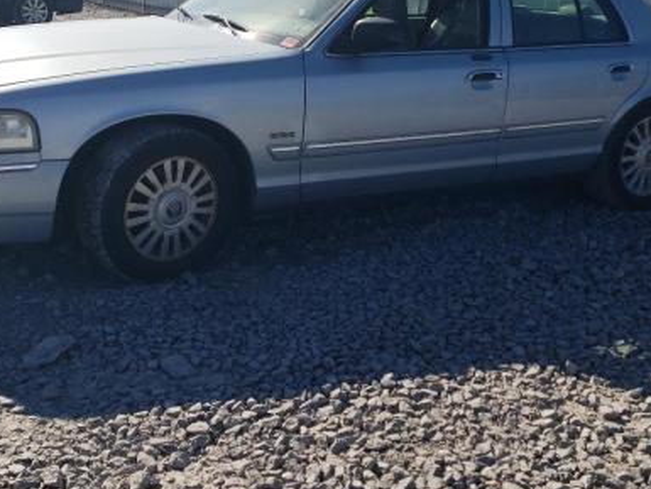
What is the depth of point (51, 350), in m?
3.49
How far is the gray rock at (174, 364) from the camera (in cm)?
344.8
